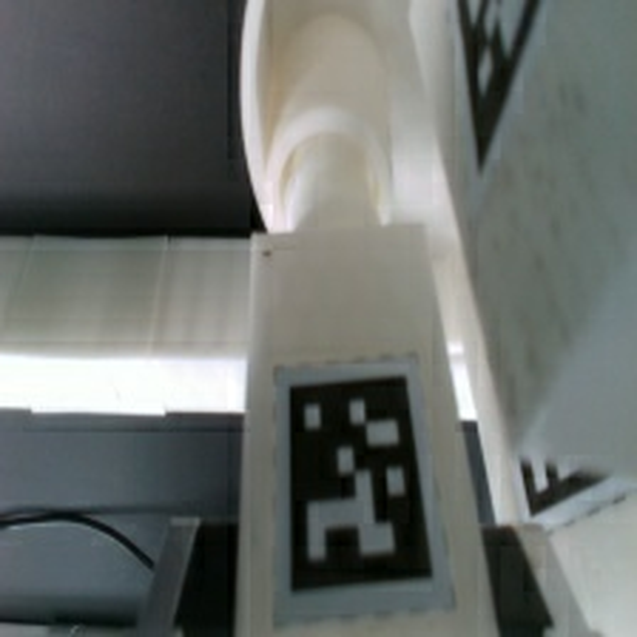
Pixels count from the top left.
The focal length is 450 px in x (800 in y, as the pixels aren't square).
Has the spot at <408, 38> got more than 26 centimeters of space between it and the camera? Write 1 for yes and 0 for no.
Answer: 0
What's the camera's distance to the spot at <413, 206>?
Answer: About 14.1 centimeters from the camera.
Range to the spot at <78, 527>?
Answer: I'd say 29.9 centimeters.
Distance of the spot at <38, 308> from camera < 20 centimeters? Write 1 for yes and 0 for no.
Answer: 1
Along the viewing direction, how far away is the spot at <98, 547>?
Answer: Depth: 31.5 centimeters.
Tell me the distance from the viewpoint to the spot at <243, 345>.
Answer: I'd say 15.0 centimeters.
I want to know how far the spot at <143, 399> is from the camera.
Answer: The camera is 16.0 centimeters from the spot at <143, 399>.
